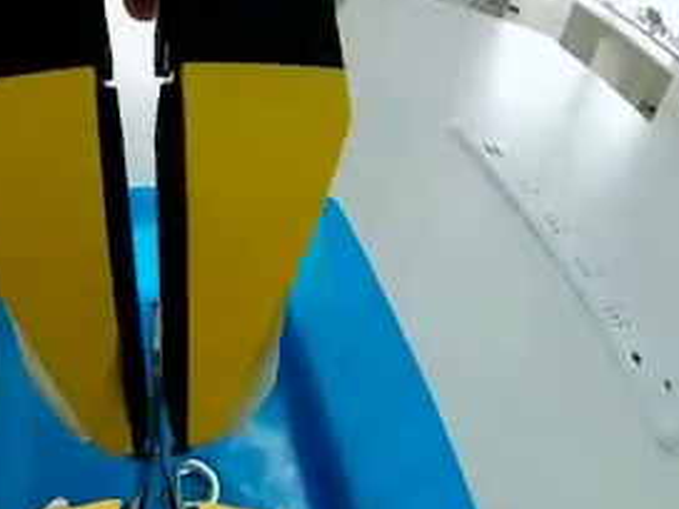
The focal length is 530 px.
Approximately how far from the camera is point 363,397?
0.573 feet

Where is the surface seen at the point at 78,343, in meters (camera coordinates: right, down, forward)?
(-0.028, 0.010, 0.053)

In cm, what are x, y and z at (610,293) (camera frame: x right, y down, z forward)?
(19.6, 2.4, 33.9)

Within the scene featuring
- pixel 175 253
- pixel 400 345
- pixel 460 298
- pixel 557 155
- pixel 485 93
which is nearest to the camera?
pixel 175 253

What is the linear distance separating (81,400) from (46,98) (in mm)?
35

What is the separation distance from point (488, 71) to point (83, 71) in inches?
24.65

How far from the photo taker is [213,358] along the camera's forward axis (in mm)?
59

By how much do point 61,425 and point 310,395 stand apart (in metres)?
0.09

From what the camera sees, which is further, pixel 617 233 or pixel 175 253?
pixel 617 233

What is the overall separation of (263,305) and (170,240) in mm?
13

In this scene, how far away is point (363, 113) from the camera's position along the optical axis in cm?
39.1

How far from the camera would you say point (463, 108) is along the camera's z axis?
1.550 ft

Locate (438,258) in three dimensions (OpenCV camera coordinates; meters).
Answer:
(0.056, 0.002, 0.292)

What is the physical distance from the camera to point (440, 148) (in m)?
0.39

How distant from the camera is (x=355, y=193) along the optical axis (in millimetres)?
310

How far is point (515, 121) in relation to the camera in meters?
0.50

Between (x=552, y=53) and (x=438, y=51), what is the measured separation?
0.41 m

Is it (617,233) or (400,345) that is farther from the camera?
(617,233)

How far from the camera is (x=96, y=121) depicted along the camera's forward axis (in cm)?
5.1

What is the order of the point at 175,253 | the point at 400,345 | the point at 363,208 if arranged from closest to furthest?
the point at 175,253, the point at 400,345, the point at 363,208

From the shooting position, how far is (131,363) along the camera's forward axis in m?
0.06

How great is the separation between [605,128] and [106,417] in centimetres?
72.8

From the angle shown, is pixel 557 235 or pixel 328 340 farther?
pixel 557 235
